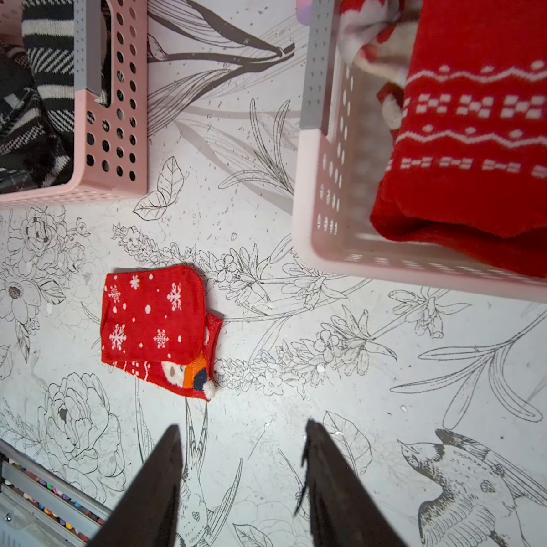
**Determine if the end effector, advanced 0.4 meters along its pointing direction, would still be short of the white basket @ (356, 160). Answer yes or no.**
No

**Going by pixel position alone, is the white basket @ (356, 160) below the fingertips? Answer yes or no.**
No

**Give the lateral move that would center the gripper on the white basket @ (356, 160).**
Right: 78 millimeters

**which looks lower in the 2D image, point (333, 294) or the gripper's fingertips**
The gripper's fingertips

